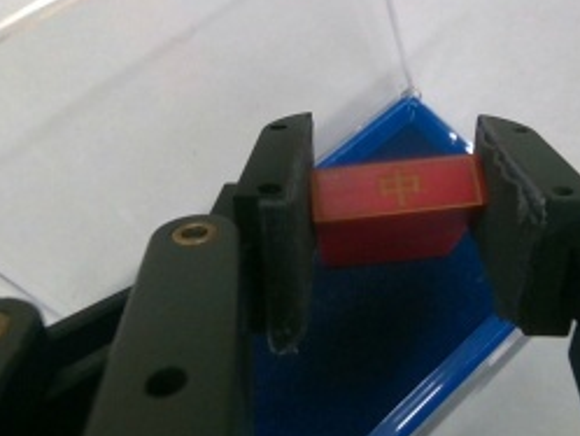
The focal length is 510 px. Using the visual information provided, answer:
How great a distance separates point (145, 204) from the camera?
0.198 meters

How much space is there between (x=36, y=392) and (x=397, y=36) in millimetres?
193

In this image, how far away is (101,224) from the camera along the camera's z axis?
0.197 m

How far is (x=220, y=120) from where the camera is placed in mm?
208

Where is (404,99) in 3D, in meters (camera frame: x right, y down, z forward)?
(0.041, -0.043, 0.177)

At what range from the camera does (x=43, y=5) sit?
0.813 feet

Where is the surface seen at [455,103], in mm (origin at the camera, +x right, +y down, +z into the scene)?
(66, -46, 194)

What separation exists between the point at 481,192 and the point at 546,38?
5.45 inches

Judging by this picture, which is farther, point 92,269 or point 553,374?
point 92,269

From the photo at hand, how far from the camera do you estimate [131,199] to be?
0.655 ft

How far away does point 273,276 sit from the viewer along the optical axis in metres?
0.086

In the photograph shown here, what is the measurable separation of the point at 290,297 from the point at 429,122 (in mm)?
110

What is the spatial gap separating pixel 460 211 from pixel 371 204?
0.019 metres

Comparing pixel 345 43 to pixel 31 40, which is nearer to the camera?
pixel 345 43

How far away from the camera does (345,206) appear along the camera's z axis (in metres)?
0.103

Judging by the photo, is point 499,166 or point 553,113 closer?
point 499,166

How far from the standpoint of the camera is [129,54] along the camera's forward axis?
228 mm

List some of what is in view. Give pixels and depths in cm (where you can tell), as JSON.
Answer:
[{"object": "small red block", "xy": [397, 192], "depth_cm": 10.3}, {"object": "raised clear lid", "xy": [133, 75]}]
